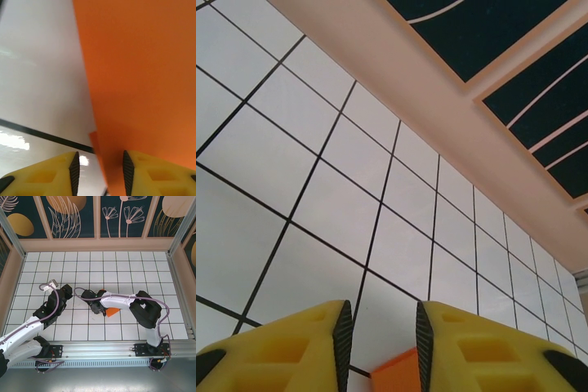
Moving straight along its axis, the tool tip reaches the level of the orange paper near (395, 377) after 0.131 metres.
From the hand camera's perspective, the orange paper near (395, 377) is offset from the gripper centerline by 0.220 metres down.
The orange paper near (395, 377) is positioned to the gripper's right.
